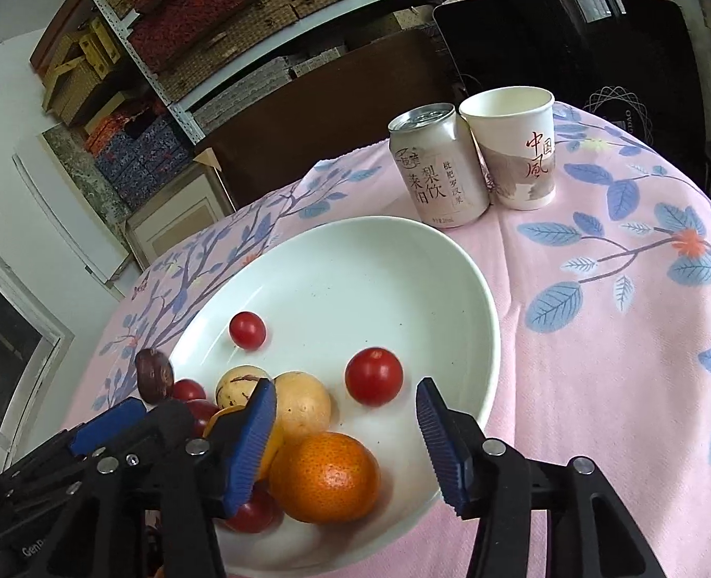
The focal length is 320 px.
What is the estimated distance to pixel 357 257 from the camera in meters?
0.25

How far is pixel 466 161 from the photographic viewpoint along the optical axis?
208 mm

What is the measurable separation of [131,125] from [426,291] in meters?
1.56

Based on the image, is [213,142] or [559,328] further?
[213,142]

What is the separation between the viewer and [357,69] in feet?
2.61

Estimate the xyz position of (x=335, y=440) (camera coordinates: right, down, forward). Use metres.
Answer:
(-0.008, 0.060, 0.117)

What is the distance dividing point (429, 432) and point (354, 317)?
12.9 cm

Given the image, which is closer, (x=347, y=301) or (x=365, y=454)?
(x=365, y=454)

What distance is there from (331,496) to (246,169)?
113.2cm

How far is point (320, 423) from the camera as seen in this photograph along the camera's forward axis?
15.4 cm

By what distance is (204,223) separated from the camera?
111.6 cm

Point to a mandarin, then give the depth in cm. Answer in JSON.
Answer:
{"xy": [325, 478], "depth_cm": 10.4}

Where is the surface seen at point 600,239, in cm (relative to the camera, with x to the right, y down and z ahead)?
(16.0, -3.4, 16.3)

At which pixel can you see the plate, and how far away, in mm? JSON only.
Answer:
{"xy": [398, 272], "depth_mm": 220}

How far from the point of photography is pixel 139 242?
1217 millimetres

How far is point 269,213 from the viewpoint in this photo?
0.42m

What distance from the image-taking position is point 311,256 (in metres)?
0.27

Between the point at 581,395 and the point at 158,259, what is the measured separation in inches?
27.81

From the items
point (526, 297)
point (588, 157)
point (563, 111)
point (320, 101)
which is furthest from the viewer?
point (320, 101)
